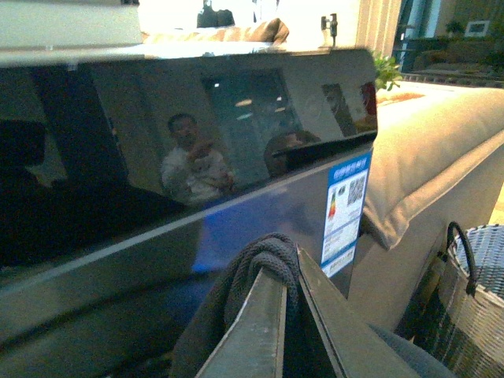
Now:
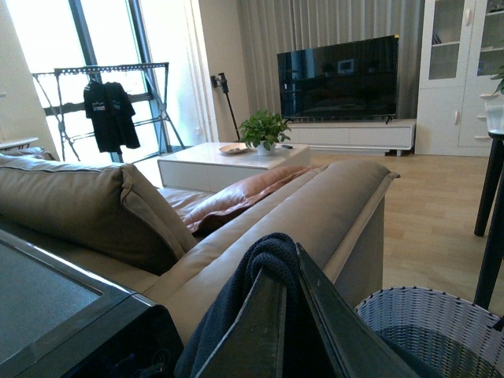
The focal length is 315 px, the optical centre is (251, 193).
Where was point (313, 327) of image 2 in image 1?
on the gripper
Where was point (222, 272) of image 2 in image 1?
hidden
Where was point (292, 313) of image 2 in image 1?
on the gripper
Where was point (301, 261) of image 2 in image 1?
on the gripper
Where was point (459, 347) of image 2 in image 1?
out of view
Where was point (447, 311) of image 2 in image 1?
out of view
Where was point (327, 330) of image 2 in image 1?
on the gripper
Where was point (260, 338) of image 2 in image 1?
on the gripper
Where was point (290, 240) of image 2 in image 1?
on the gripper
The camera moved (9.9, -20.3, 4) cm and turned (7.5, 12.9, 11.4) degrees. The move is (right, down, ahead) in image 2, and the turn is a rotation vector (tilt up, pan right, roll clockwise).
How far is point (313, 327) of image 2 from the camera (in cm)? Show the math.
In image 1: it moves with the camera, so can't triangulate
Estimated depth ≈ 7.1 cm
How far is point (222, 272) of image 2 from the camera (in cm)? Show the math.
In image 1: hidden, so can't triangulate
Estimated depth ≈ 53.8 cm
